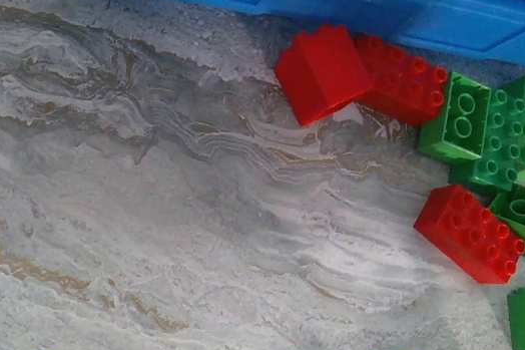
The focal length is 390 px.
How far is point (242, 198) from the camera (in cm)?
22.1
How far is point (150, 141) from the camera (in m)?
0.21
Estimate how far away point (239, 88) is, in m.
0.23
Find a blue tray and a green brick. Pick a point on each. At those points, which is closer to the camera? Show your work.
Blue tray: pixel (474, 24), depth ≈ 21.6 cm
Green brick: pixel (452, 137), depth ≈ 24.1 cm
Depths: 21.6 < 24.1
Answer: blue tray
